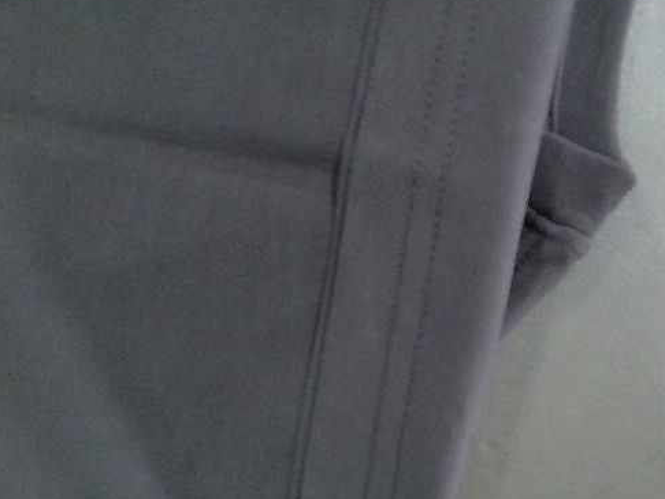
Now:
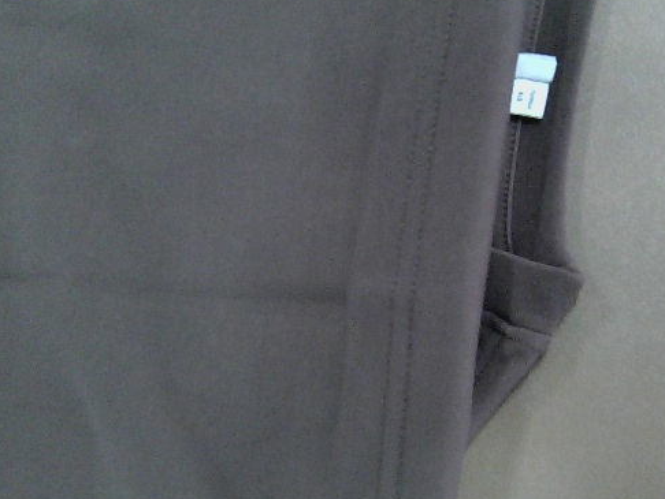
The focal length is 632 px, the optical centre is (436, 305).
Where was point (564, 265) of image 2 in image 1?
[618, 159]
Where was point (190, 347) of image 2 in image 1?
[94, 202]
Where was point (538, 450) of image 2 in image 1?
[559, 365]
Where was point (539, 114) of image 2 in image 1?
out of view
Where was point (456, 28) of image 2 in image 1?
out of view
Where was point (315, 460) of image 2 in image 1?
[288, 368]
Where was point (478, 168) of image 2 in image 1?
[542, 22]
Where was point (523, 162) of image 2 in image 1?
[581, 26]
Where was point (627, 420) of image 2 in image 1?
[652, 337]
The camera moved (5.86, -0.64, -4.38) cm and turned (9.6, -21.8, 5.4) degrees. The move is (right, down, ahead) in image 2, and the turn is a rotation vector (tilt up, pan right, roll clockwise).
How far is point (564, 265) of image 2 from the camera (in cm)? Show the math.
In image 1: (618, 159)
Lens distortion: small
Corrected for the turn = (618, 159) rotated by (-9.6, 21.8, -5.4) degrees = (902, 218)
Parallax in x = 902 − 564 = 338 px
Pixels from centre = 902 − 436 = 466 px
Depth = (focal length × move right − pixels from centre × move ahead) / parallax = (632 × 5.86 − 466 × (-4.38)) / 338 = (3703.52 − (-2041.08)) / 338 = 5744.6 / 338 = 17.0 cm
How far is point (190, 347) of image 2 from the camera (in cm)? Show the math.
In image 1: (94, 202)
Lens distortion: small
Corrected for the turn = (94, 202) rotated by (-9.6, 21.8, -5.4) degrees = (362, 333)
Parallax in x = 362 − 190 = 172 px
Pixels from centre = 362 − 436 = -74 px
Depth = (focal length × move right − pixels from centre × move ahead) / parallax = (632 × 5.86 − (-74) × (-4.38)) / 172 = (3703.52 − 324.12) / 172 = 3379.4 / 172 = 19.6 cm
